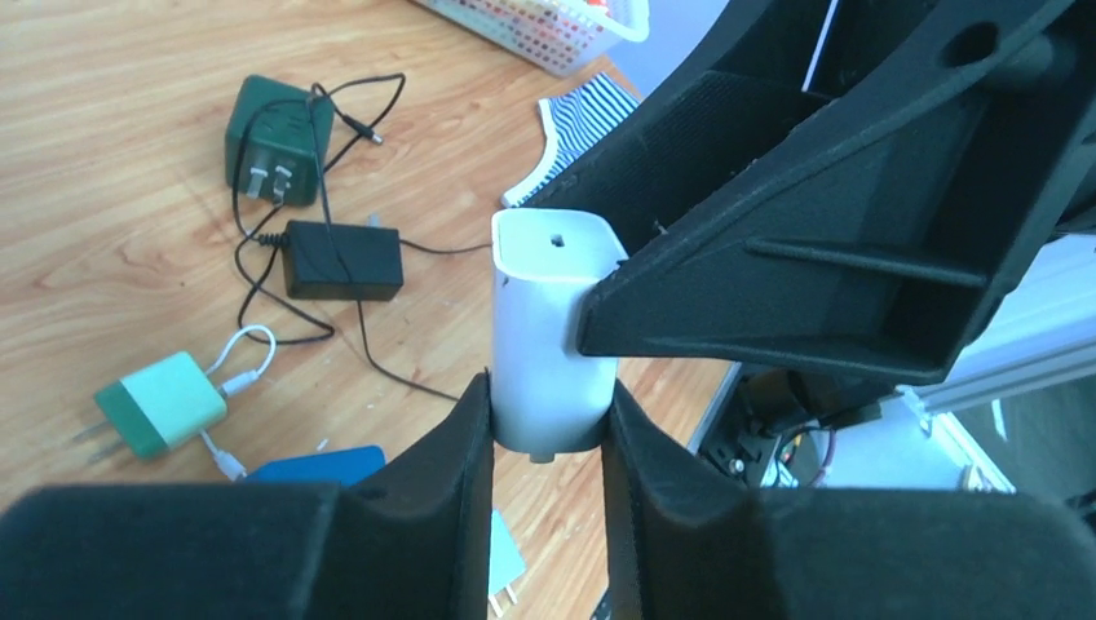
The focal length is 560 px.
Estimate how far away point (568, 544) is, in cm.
40.0
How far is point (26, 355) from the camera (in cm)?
28.0
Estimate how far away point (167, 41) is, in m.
0.395
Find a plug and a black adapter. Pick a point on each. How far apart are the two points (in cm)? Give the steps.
Plug: at (279, 177), depth: about 35.5 cm
Black adapter: at (367, 244), depth: about 37.8 cm
Gap across the image: about 6.3 cm
Depth gap = 37.8 - 35.5 = 2.3 cm
Straight-line distance = sqrt(gap across the image^2 + depth gap^2) = sqrt(6.3^2 + 2.3^2) = 6.7 cm
